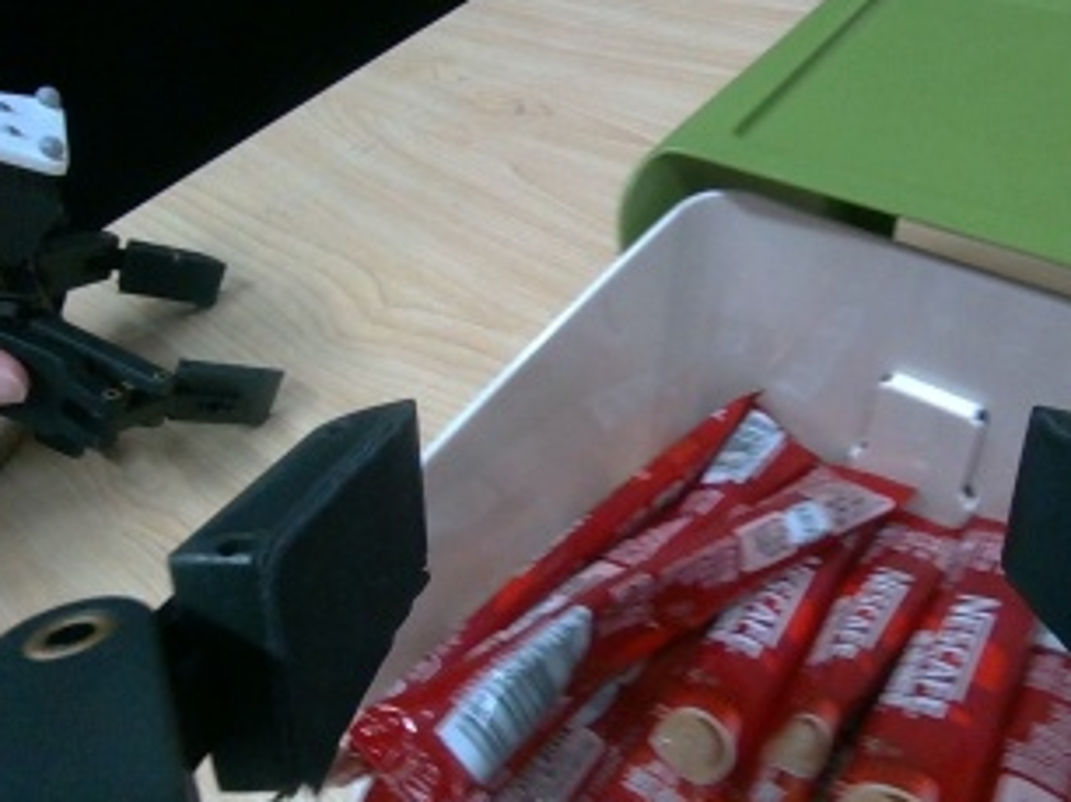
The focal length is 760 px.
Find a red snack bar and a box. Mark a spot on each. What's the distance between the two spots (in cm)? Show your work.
Red snack bar: at (883, 597), depth ≈ 17.3 cm
Box: at (757, 299), depth ≈ 19.3 cm
Gap in the image plane ≈ 7.5 cm
Depth gap = 19.3 - 17.3 = 2.0 cm
Total distance = √(gap in the image plane² + depth gap²) = √(7.5² + 2.0²) = 7.8 cm
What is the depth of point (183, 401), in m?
0.28
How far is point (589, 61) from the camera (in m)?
0.48
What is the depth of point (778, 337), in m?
0.20
